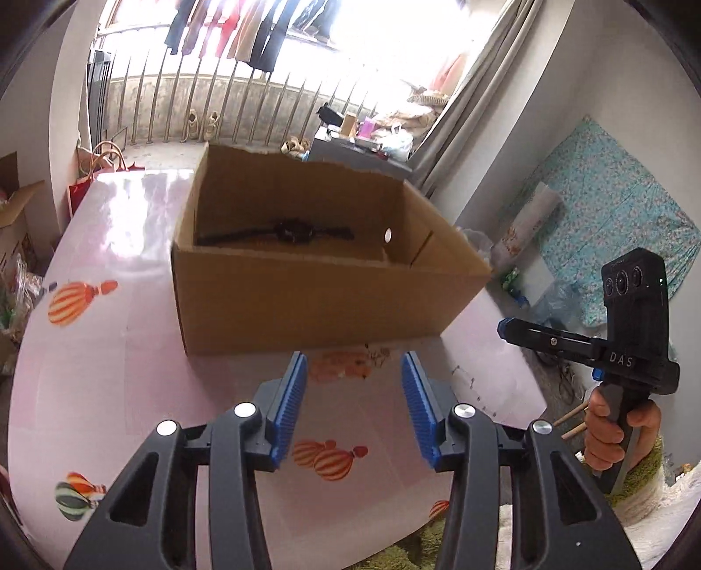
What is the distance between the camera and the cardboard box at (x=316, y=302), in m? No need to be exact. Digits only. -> 0.21
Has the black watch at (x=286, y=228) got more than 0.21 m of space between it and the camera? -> yep
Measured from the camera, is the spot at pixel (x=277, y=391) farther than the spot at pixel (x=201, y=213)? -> nope
